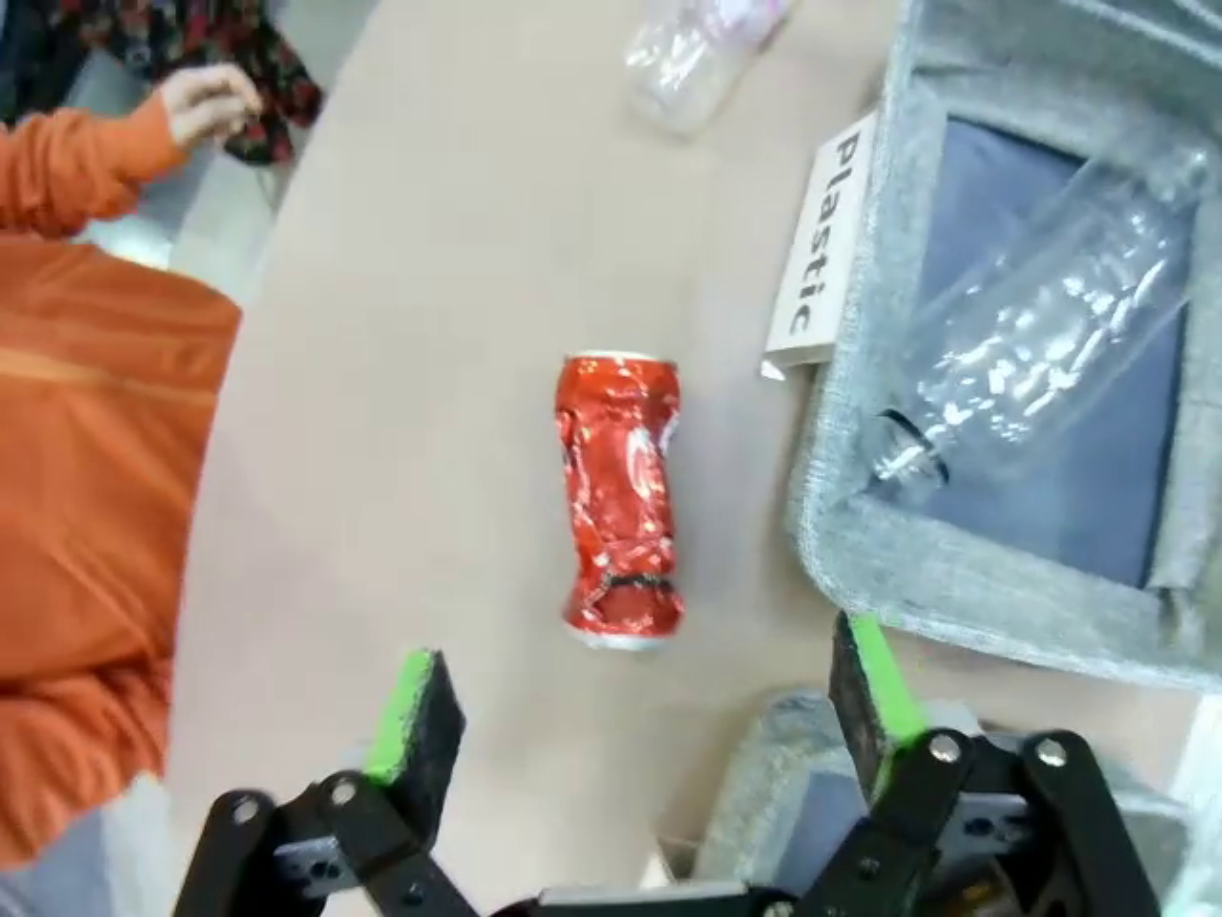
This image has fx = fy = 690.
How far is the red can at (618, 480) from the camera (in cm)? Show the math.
Physical span ~ 12.0 cm
Edge pixels: (616, 351), (621, 646)
Span in the image = sqrt((621 - 616)**2 + (646 - 351)**2) = 295 px
Depth = focal length * physical span / span in the image = 690 * 12.0 / 295 = 28.1 cm
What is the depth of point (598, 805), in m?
0.32
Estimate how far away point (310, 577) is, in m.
0.35
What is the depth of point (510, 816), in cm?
32.6
